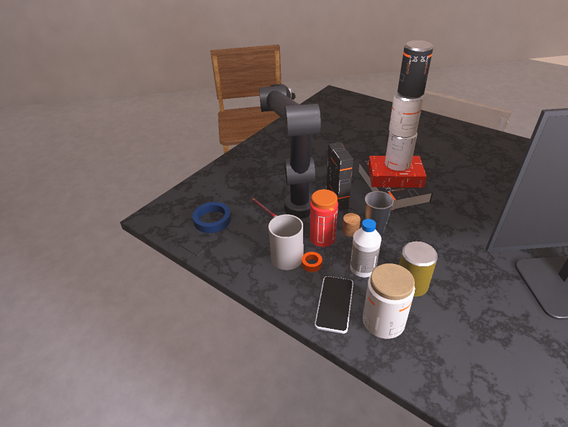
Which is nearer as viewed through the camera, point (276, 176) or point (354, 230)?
point (354, 230)

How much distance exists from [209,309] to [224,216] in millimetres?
1084

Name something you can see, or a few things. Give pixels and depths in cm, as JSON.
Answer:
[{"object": "can", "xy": [415, 68], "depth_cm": 97.8}, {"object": "bottle", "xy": [365, 249], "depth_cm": 92.0}]

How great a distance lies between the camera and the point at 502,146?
139.4 centimetres

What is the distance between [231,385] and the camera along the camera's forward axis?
1.77m

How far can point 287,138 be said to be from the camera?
1.48 m

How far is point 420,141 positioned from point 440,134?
0.304 feet

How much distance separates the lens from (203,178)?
1.31 meters

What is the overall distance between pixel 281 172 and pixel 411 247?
55.1 cm

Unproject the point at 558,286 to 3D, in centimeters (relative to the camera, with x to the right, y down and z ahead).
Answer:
(61.9, 16.5, 92.8)

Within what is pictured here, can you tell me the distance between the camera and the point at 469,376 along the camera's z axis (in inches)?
30.95

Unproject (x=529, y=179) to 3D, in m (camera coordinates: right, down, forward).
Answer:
(0.430, -0.059, 0.721)

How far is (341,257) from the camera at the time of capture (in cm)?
103.0

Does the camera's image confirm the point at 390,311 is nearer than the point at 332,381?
Yes

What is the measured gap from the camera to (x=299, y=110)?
2.958 ft

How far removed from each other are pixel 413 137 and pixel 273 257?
0.50 m

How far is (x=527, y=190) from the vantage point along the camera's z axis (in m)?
0.73

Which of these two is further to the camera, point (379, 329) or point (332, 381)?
point (332, 381)
